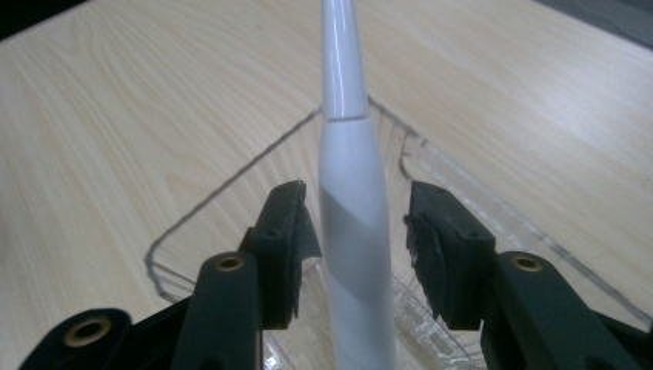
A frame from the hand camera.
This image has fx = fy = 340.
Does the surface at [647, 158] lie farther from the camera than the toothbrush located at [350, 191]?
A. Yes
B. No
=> A
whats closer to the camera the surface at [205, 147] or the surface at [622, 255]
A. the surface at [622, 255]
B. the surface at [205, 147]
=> A
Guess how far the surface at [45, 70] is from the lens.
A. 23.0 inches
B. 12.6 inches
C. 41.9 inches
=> B
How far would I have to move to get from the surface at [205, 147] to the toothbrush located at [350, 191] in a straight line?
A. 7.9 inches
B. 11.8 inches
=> A
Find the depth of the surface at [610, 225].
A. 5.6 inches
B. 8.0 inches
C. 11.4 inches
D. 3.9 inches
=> B
